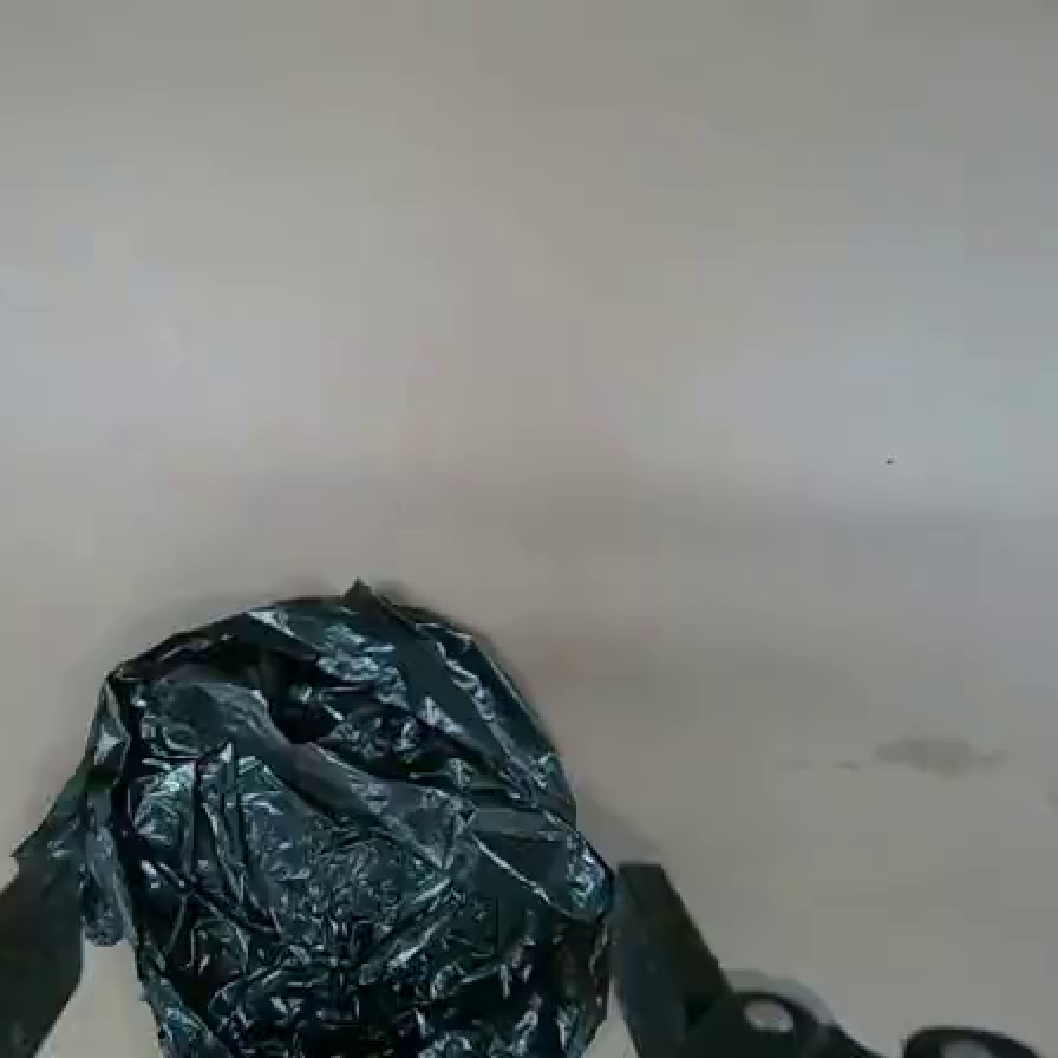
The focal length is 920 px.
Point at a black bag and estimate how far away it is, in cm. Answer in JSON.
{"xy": [440, 908], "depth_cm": 58.7}
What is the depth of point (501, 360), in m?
0.542
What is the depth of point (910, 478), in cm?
55.6
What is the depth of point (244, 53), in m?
0.514
